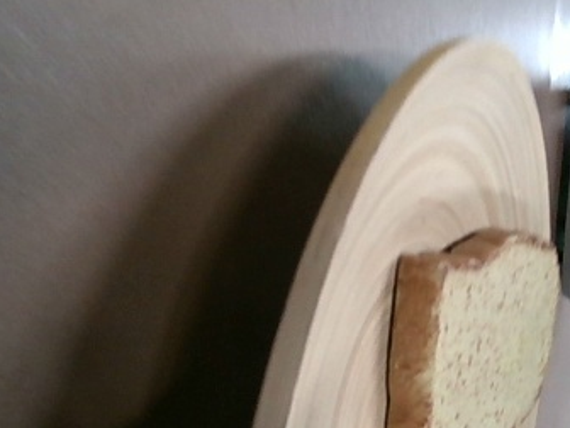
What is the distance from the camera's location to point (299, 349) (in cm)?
12.6

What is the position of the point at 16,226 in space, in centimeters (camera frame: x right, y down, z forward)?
(-4.9, 0.3, 12.5)

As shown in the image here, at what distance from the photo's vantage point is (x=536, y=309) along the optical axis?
32.1cm

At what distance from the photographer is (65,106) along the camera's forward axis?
133 millimetres

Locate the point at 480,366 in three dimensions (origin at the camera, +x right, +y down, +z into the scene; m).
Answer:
(0.085, 0.066, 0.273)

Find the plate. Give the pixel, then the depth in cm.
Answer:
(363,371), 22.6 cm

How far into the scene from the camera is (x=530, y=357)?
1.059 ft

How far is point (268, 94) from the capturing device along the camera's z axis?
0.190m

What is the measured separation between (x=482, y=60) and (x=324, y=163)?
0.227 ft

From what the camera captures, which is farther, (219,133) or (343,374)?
(343,374)

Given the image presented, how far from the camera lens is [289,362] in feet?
0.413

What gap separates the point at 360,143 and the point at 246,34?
0.048 m

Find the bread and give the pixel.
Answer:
[474,371]

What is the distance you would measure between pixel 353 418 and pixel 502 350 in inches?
4.04

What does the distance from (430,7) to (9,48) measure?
0.212m

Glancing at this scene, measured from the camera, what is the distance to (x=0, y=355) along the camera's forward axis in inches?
4.86

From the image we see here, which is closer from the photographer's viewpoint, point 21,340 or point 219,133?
point 21,340

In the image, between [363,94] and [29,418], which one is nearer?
[29,418]

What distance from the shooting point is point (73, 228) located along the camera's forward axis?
0.446 feet
